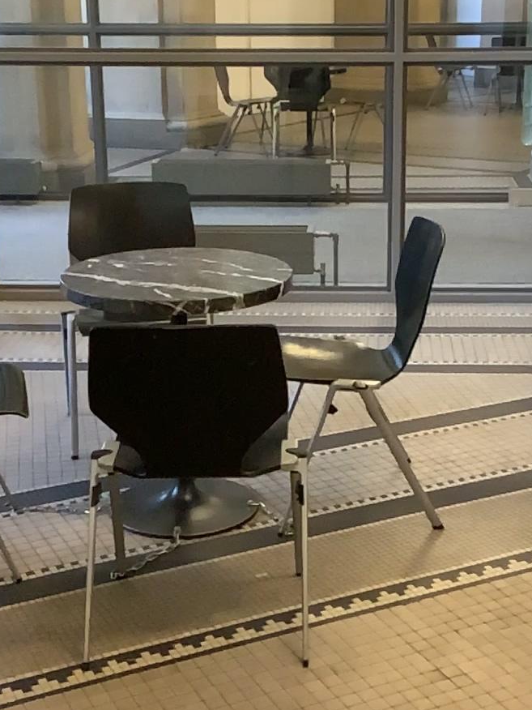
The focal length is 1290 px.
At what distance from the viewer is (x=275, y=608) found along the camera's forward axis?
3217 millimetres

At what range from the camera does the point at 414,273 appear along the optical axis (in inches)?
141

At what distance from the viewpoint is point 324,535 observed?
3611mm

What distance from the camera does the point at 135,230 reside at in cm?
445

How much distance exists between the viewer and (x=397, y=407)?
4586 millimetres

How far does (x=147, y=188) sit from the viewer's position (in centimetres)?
454

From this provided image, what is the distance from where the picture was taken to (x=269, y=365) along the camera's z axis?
112 inches

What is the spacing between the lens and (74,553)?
11.5ft
